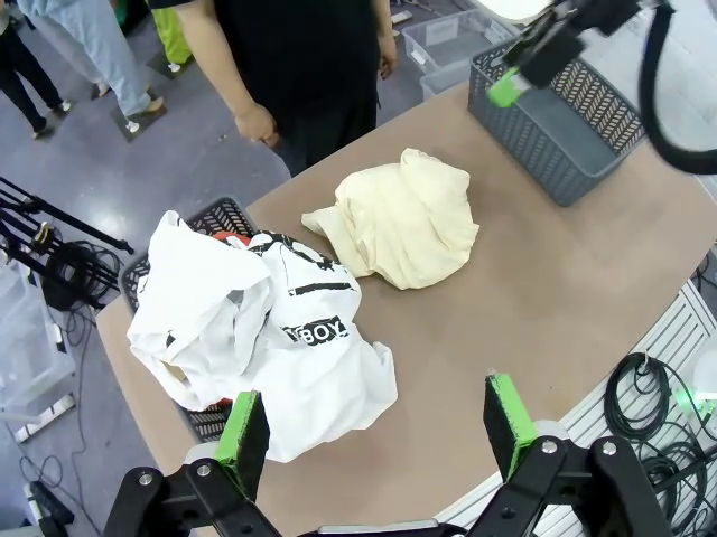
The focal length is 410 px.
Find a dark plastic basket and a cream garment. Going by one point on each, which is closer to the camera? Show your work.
Dark plastic basket: pixel (571, 131), depth ≈ 69.5 cm
Cream garment: pixel (399, 223), depth ≈ 60.0 cm
Depths: 60.0 < 69.5
Answer: cream garment
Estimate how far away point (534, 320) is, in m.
0.59
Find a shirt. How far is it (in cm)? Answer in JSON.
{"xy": [305, 55], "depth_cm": 71.4}
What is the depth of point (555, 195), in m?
0.64
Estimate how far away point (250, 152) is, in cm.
179.7
